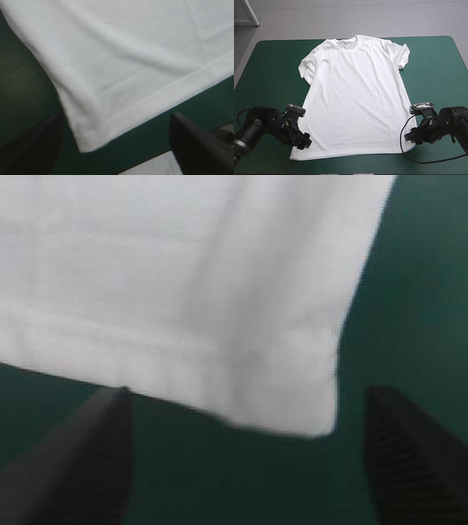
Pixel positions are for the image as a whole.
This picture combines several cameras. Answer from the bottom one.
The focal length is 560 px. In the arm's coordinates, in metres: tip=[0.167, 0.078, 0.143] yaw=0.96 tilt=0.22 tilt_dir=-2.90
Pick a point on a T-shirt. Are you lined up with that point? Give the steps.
T-shirt: pixel (137, 203)
Spot straight below the gripper: (274, 335)
Error right in the picture ≈ -0.047 m
Error up in the picture ≈ 0.041 m
Picture right, in the arm's axes = (cos(yaw), sin(yaw)) = (cos(0.96), sin(0.96)) = (0.574, 0.819)
Picture up, in the arm's axes = (-sin(yaw), cos(yaw)) = (-0.819, 0.574)
Move = error right × picture right + error up × picture up = -0.047 × (0.574, 0.819) + 0.041 × (-0.819, 0.574) = (-0.061, -0.015) m
New position = tip + move = (0.167, 0.078) + (-0.061, -0.015) = (0.106, 0.063) m
Distance to move = √((-0.061)² + (-0.015)²) = 0.063 m
Lined up (within 0.02 m)? 0.063 ≥ 0.02, so no
